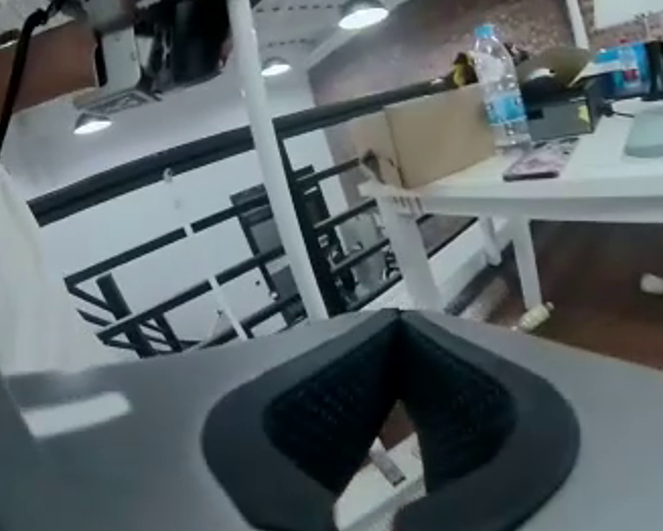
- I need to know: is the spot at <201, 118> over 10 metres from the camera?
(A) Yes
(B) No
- B
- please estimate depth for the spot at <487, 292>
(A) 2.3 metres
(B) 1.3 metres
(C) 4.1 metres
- B
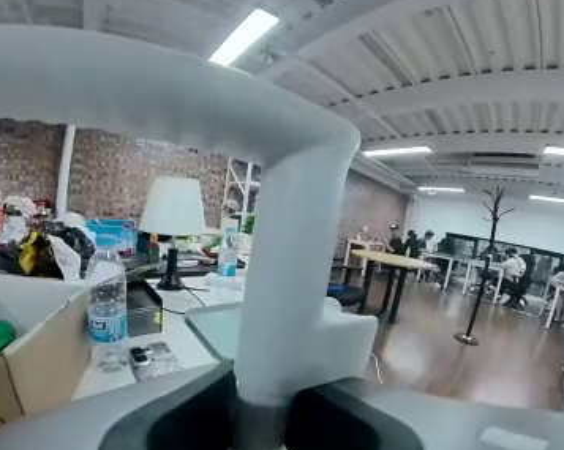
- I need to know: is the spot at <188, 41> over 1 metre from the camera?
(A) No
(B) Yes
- B
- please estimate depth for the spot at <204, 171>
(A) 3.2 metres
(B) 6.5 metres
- A
